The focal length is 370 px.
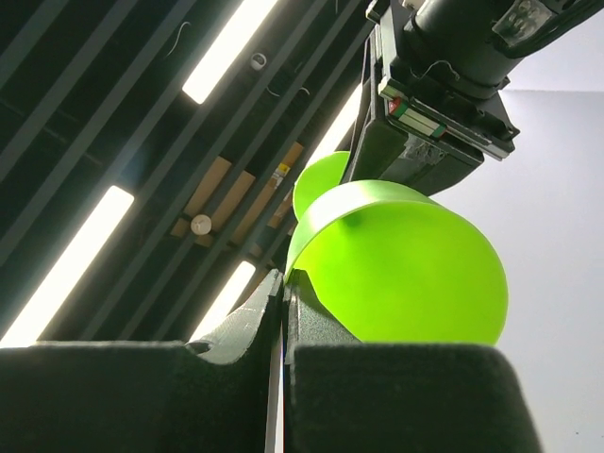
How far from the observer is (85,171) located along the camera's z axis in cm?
147.8

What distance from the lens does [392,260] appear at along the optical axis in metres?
0.177

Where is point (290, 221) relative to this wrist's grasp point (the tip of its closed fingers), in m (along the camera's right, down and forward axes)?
(-0.081, -0.078, 2.010)

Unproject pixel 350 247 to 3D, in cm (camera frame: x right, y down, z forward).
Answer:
(2.2, 0.8, 18.4)

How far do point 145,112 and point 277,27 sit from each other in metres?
0.759

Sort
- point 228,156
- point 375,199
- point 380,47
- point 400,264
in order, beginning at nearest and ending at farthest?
point 375,199, point 400,264, point 380,47, point 228,156

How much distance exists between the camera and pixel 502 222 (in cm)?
76.2

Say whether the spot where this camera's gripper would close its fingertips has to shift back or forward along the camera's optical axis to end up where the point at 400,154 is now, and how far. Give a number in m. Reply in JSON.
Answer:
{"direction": "forward", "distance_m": 0.046}

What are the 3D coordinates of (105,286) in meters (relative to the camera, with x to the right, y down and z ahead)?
(-0.901, 0.247, 1.653)

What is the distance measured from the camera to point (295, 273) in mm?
138

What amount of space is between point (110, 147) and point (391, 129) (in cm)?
157.9

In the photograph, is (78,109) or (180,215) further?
(180,215)

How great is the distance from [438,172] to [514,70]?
813 millimetres

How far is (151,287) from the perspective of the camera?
1.764 meters

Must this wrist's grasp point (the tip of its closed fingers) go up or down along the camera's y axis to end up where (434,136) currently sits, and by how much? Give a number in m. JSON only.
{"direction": "up", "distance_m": 0.065}

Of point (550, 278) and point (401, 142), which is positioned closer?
point (401, 142)

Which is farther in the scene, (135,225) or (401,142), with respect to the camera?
(135,225)

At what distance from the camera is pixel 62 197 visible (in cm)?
146.2

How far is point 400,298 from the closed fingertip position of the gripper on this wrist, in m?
0.058

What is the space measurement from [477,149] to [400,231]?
0.230ft

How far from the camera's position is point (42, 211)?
1.432 metres

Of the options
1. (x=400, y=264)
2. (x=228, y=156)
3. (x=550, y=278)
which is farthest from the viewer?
(x=228, y=156)

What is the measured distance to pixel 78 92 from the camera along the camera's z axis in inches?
55.01

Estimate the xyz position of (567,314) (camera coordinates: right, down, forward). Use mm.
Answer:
(449, 142, 626)

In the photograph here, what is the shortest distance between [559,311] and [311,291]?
0.689 meters

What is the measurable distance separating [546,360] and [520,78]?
61.7 cm

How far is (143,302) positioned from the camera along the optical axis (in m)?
1.737
